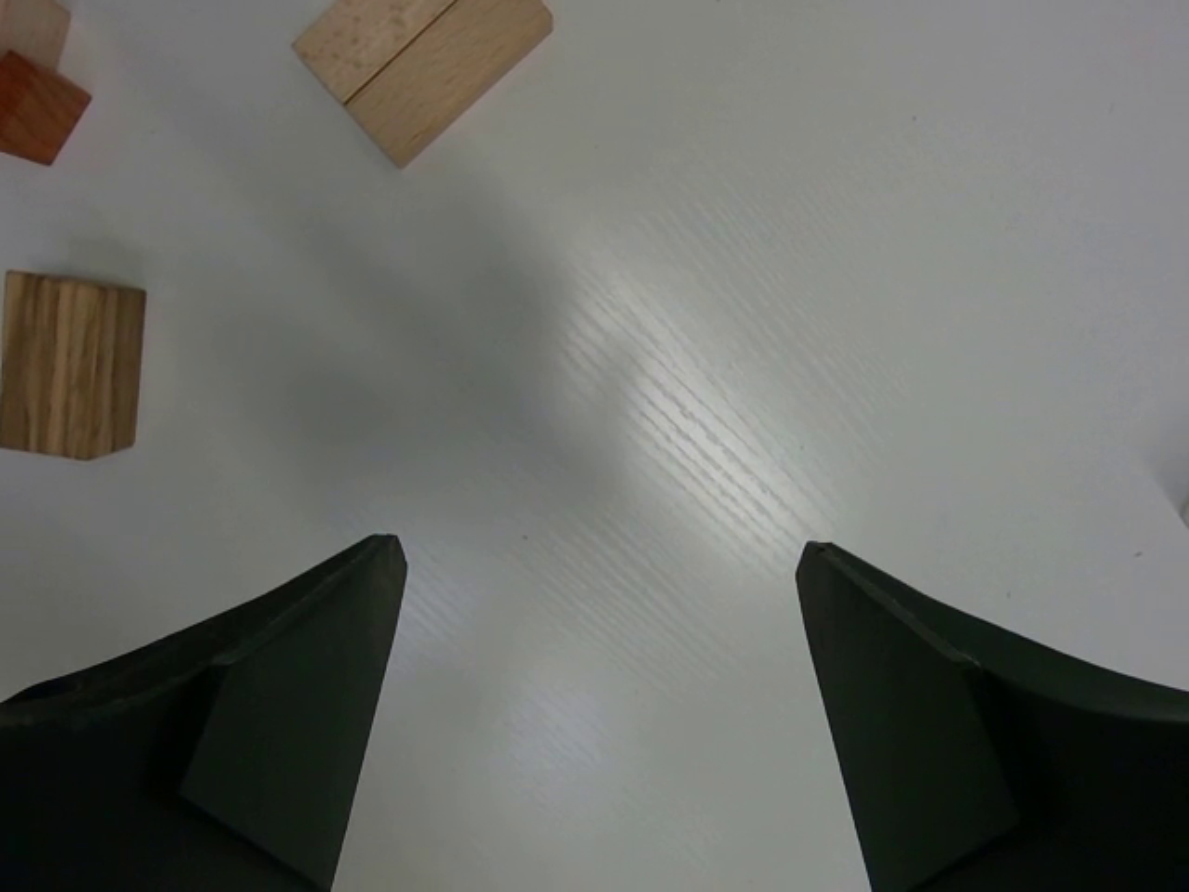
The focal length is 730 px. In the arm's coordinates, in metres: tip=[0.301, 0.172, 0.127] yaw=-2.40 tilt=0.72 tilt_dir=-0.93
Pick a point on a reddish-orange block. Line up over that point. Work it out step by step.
Reddish-orange block: at (43, 106)
Going straight down, the gripper lands at: (566, 459)
Error right in the picture ~ -0.170 m
Error up in the picture ~ 0.123 m
Picture right, in the arm's axes = (cos(yaw), sin(yaw)) = (cos(-2.40), sin(-2.40)) = (-0.737, -0.675)
Picture up, in the arm's axes = (-sin(yaw), cos(yaw)) = (0.675, -0.737)
Move = error right * picture right + error up * picture up = -0.170 * (-0.737, -0.675) + 0.123 * (0.675, -0.737) = (0.208, 0.024) m
Target = tip + move = (0.301, 0.172) + (0.208, 0.024) = (0.509, 0.196) m
Length of the move = sqrt(0.208**2 + 0.024**2) = 0.209 m
Lined up to begin with (within 0.02 m)? 0.209 >= 0.02, so no
